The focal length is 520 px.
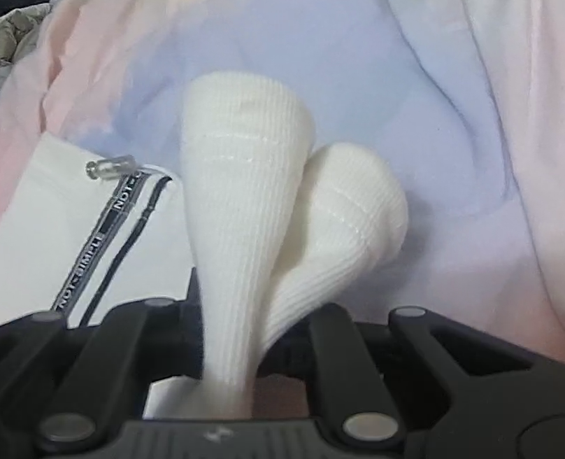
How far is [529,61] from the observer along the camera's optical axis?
161mm

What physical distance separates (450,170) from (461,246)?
0.03 m

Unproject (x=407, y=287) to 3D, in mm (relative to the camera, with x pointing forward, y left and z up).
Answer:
(163, -40, -19)

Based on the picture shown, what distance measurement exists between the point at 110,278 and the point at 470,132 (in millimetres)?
163

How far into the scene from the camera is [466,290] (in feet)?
0.50

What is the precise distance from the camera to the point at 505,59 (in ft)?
0.55

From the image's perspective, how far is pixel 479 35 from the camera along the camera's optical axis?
0.18 meters

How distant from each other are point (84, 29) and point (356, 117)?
29.6 cm

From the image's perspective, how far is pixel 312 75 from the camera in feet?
0.75

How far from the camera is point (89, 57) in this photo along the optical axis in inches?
14.03

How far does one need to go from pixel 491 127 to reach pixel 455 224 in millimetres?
36

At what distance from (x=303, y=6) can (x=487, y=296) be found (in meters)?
0.17

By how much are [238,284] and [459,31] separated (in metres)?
0.15

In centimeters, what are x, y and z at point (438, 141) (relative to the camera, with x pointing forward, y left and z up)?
(17.8, -5.6, 3.0)

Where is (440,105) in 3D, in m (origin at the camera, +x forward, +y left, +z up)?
(0.184, -0.060, 0.045)

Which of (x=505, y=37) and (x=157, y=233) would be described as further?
(x=157, y=233)

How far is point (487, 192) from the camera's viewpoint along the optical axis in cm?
16.0

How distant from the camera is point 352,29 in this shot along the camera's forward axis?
0.23 m

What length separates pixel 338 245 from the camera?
10.3cm
